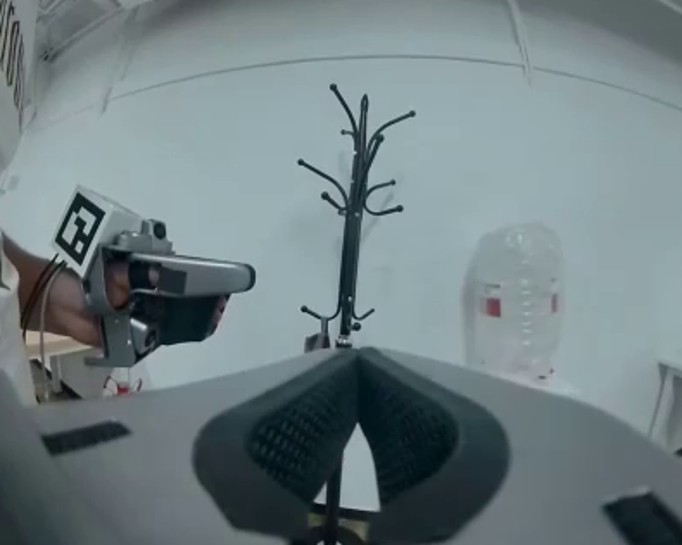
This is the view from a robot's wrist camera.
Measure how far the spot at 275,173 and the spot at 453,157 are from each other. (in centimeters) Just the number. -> 74.8
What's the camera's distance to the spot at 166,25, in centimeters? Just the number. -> 115.2
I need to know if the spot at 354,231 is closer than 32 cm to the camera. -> no
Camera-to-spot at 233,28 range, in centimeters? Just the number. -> 105.6
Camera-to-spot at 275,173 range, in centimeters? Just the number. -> 103.9
